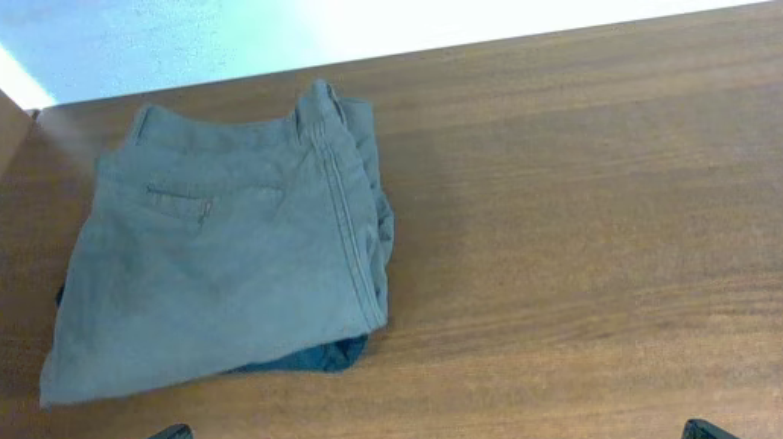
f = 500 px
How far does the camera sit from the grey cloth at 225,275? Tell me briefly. Depth: 363mm.
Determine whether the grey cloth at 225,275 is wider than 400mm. nope
